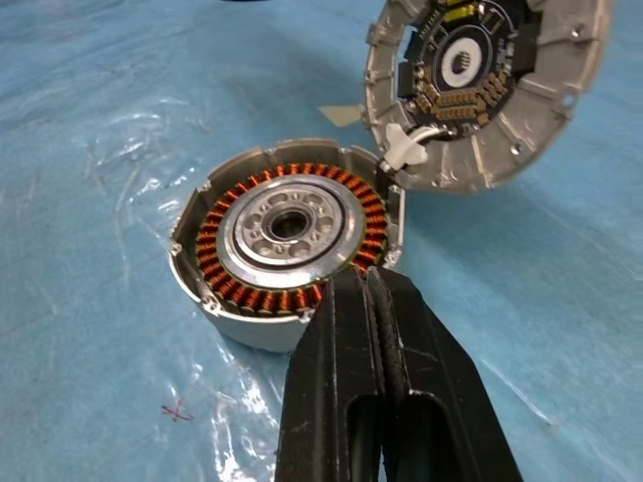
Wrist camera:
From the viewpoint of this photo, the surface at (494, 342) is fifteen centimetres away.
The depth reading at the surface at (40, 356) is seventeen centimetres.
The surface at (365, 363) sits six centimetres from the camera.
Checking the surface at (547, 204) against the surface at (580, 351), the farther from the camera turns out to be the surface at (547, 204).
